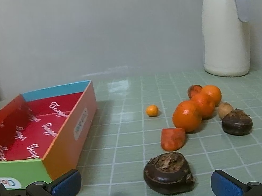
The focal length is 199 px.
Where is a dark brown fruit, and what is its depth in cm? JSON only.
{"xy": [169, 173], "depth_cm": 17.4}
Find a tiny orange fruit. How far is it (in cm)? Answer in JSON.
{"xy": [152, 110], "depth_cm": 32.1}
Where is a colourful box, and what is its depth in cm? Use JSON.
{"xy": [22, 136], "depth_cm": 31.4}
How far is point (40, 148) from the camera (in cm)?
27.3
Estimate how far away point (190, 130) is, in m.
0.262
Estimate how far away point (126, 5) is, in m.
0.496
